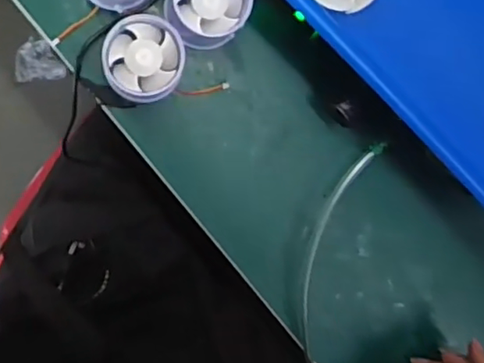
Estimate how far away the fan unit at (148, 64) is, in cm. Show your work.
Endpoints: (143, 13), (143, 103)
Actual size ≈ 6.1 cm
Size in the image = 103 - 13 = 90 px
Focal length ≈ 590 px
Depth = focal length * actual size / size in the image = 590 * 6.1 / 90 = 40.0 cm
